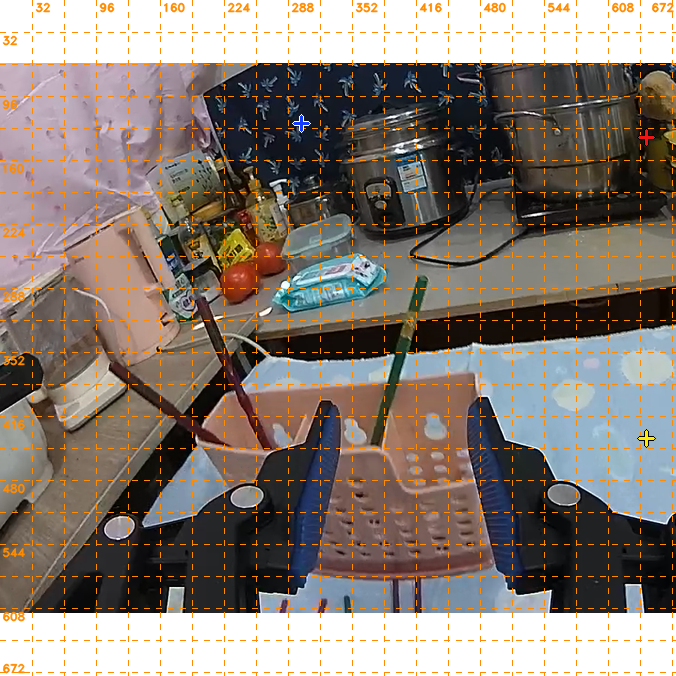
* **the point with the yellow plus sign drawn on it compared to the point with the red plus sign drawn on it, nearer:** The point with the yellow plus sign drawn on it
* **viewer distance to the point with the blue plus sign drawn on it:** 1.13 m
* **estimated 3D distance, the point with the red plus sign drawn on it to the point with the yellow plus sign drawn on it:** 0.71 m
